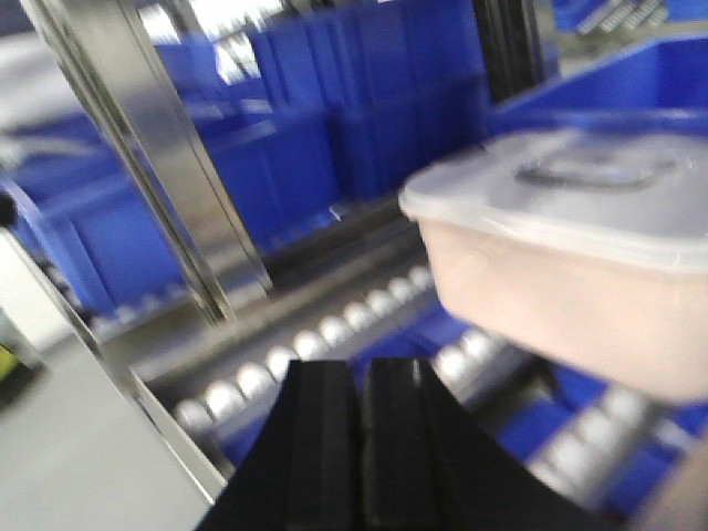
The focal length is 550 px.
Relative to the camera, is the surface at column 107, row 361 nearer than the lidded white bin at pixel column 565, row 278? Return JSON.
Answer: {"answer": false}
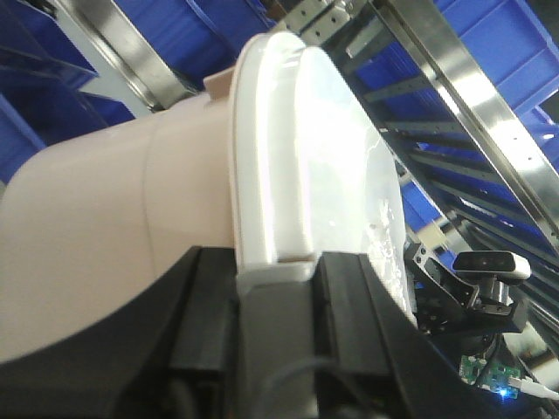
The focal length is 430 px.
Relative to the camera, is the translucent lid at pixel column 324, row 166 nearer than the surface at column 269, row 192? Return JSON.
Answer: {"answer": false}
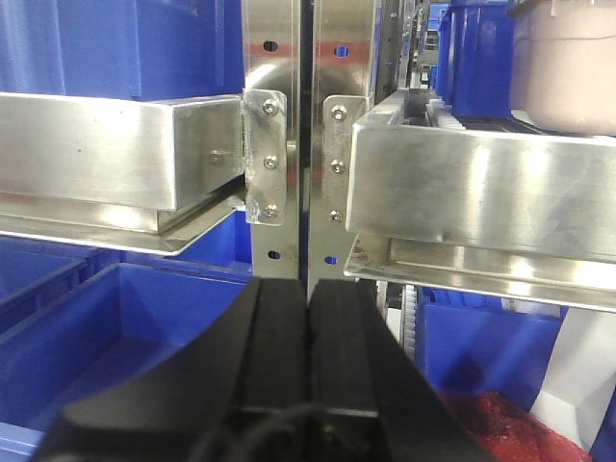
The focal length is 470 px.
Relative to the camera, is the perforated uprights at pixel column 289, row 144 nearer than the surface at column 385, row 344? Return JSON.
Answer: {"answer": false}
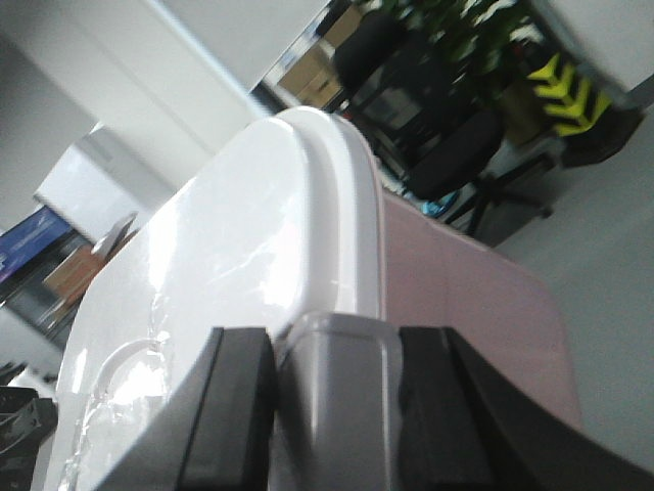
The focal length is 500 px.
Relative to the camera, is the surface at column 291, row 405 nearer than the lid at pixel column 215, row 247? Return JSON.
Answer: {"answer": true}
